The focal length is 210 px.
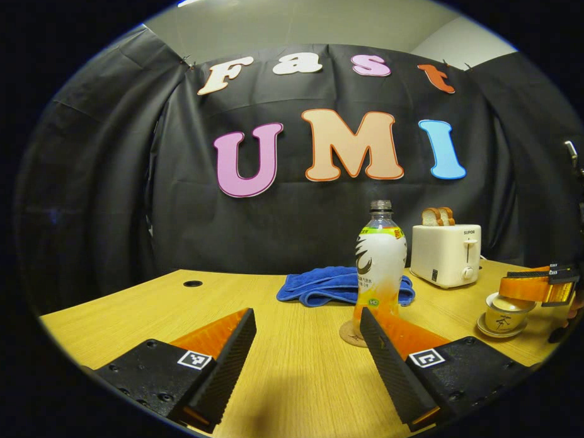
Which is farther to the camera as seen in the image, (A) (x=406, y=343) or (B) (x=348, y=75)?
(B) (x=348, y=75)

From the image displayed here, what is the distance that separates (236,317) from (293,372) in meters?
0.131

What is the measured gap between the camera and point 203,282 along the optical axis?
1.755ft

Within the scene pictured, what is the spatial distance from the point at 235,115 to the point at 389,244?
0.888 m

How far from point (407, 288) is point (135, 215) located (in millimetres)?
902

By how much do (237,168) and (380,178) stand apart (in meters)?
0.566

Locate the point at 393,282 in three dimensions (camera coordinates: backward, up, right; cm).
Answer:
(-21.4, -8.8, 12.3)

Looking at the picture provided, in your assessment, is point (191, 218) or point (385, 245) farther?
point (191, 218)

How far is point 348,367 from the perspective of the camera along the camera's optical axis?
0.166 m

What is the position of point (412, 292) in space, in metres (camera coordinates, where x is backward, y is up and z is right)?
(-0.347, -0.177, 0.253)

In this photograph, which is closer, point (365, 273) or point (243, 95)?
point (365, 273)

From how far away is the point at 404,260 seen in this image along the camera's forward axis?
0.725 ft

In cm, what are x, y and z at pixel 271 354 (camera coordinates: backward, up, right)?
(-20.6, -19.8, -3.1)

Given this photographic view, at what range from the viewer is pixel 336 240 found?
28.14 inches

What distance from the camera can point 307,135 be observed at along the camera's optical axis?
2.358ft

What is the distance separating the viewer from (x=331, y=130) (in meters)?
0.700

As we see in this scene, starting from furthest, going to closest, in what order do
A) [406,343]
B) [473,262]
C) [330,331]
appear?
1. [473,262]
2. [330,331]
3. [406,343]

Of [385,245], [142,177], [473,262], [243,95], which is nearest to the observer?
[385,245]

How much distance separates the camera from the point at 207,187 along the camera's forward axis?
80.7cm

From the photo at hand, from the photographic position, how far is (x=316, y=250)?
0.725m

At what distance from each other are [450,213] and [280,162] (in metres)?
0.614

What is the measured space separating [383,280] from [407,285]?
23.6cm

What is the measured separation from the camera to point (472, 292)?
29.6 centimetres
